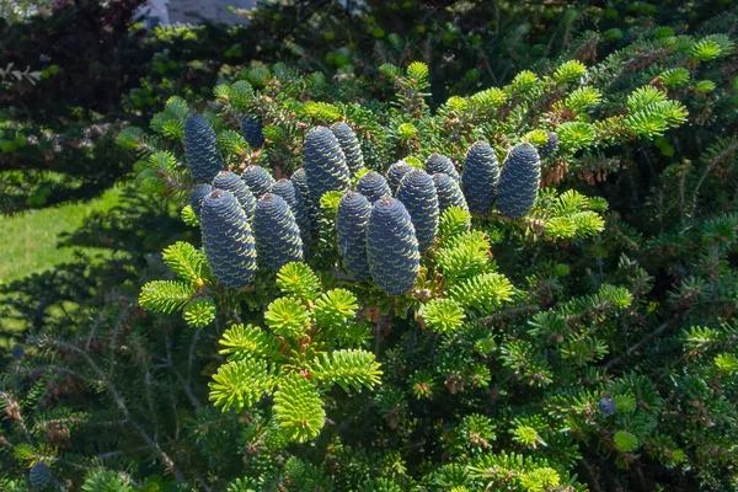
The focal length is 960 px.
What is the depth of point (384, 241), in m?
0.69
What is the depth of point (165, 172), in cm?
95.3
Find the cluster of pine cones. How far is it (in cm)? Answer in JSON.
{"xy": [362, 213], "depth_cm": 72.3}
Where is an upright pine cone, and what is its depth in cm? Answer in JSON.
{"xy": [392, 247], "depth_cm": 69.3}
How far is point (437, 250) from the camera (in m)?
0.78
